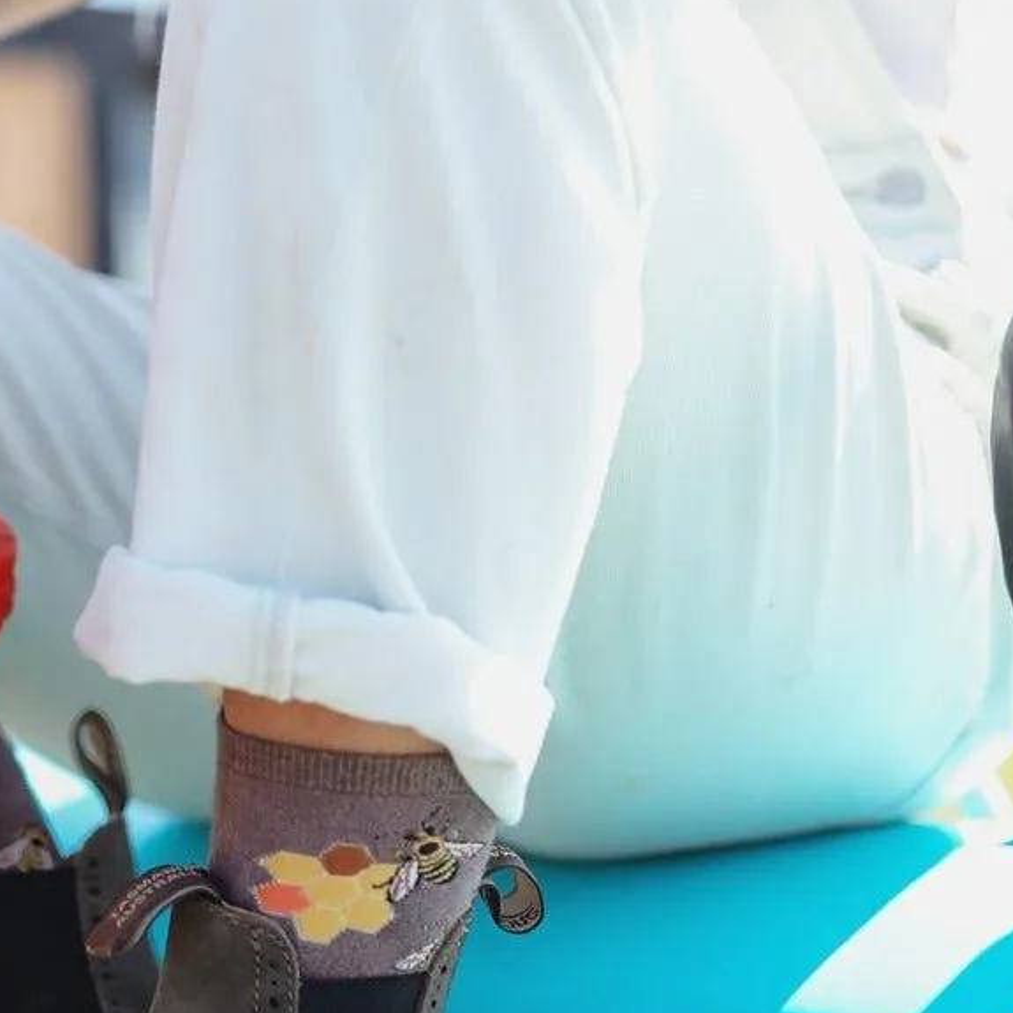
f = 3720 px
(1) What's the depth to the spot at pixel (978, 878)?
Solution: 132.5 cm or so.
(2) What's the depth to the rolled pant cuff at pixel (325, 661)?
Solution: 110.5 cm or so.
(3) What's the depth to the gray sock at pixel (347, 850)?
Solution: 113.4 cm or so.
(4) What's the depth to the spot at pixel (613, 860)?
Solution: 141.3 cm or so.
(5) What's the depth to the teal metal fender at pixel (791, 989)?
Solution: 127.3 cm or so.
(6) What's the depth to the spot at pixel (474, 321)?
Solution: 112.0 cm or so.
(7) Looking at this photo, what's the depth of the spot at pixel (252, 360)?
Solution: Somewhere near 112.4 cm.
